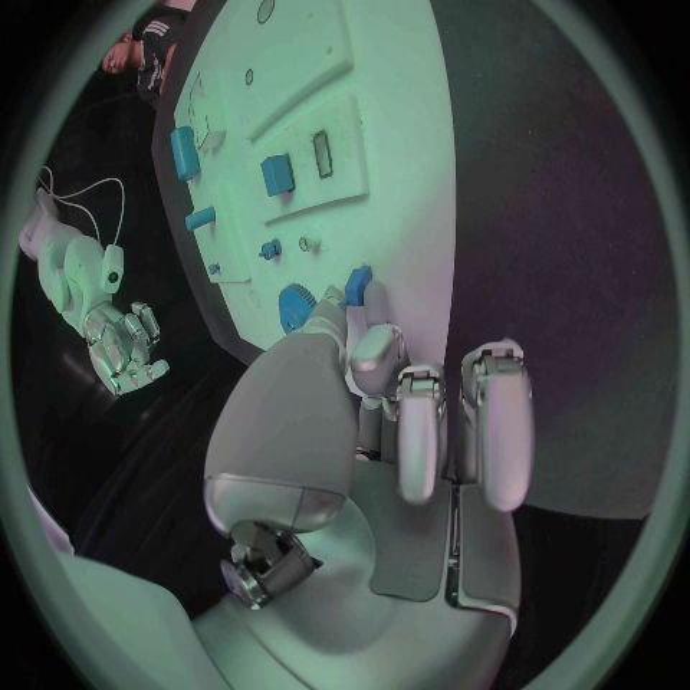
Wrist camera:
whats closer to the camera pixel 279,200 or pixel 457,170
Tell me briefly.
The nearer one is pixel 457,170.
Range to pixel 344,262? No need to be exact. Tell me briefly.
About 14cm.
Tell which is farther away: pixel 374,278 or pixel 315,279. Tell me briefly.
I'd go with pixel 315,279.
